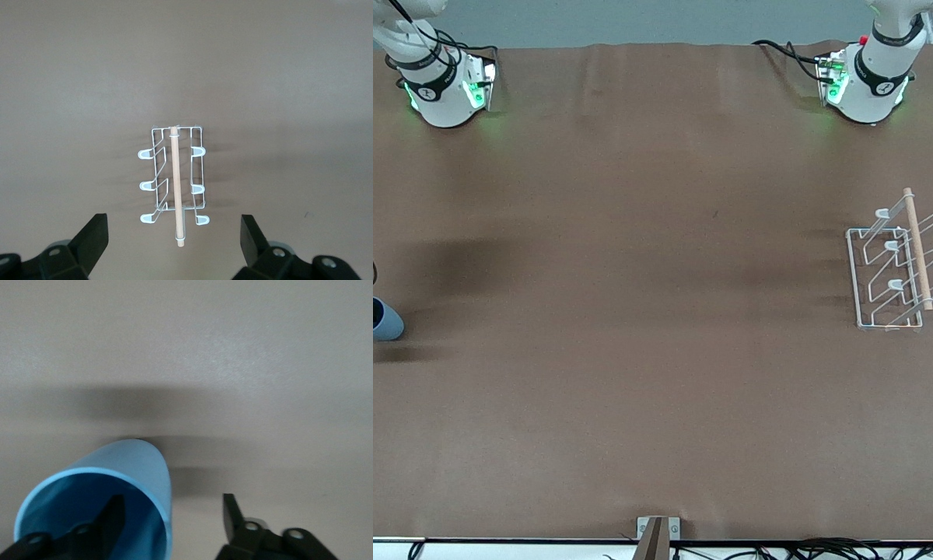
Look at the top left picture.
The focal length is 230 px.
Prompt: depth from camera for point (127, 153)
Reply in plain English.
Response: The distance from the camera to point (127, 153) is 61.9 centimeters.

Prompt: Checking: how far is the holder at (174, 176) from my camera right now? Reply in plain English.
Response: Along the camera's viewing axis, the holder at (174, 176) is 44.6 centimeters out.

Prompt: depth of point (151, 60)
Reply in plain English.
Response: The distance between the lens and point (151, 60) is 58.9 centimeters.

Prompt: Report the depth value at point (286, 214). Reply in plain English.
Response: Relative to the camera, point (286, 214) sits at a depth of 65.1 centimeters.

